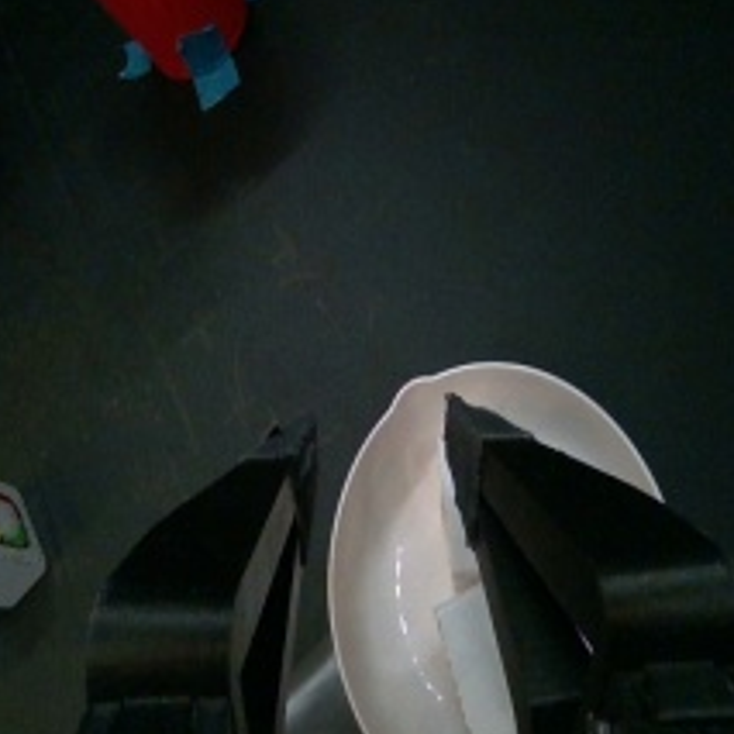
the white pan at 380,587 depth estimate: 8.5 inches
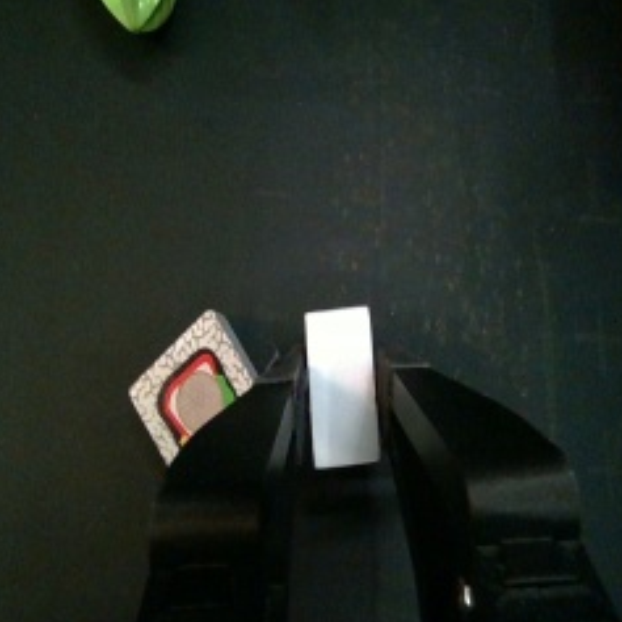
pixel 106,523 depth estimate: 6.4 inches
